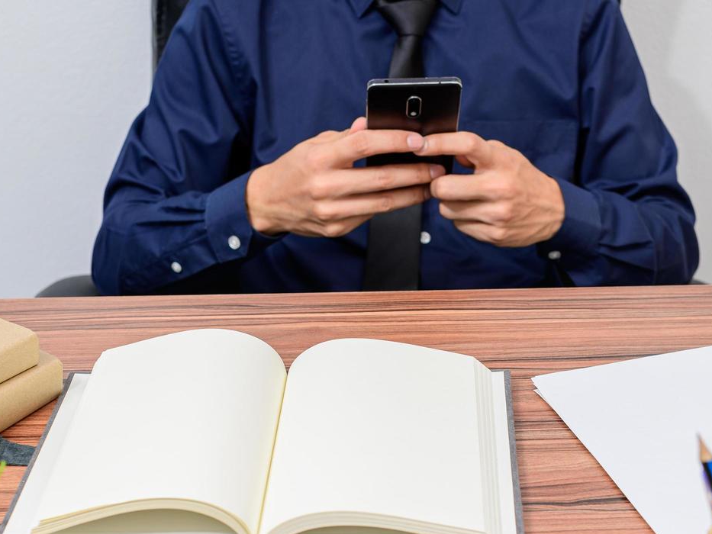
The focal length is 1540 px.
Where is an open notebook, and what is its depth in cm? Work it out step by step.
Pixel: (275, 451)
Edges: (32, 464), (513, 446)
Span in the image = sqrt((513 - 32)^2 + (464 - 446)^2) = 481 px
Actual span: about 29.3 cm
Distance from the camera = focal length * actual span / span in the image = 1540 * 29.3 / 481 = 93.8 cm
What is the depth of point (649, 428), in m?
1.026
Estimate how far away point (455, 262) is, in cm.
150.4
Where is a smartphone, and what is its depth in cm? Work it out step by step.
Pixel: (413, 111)
Edges: (368, 120), (460, 101)
Span in the image = sqrt((460 - 368)^2 + (120 - 101)^2) = 94 px
Actual span: about 7.2 cm
Distance from the camera = focal length * actual span / span in the image = 1540 * 7.2 / 94 = 118.0 cm
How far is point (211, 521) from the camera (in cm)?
90.9
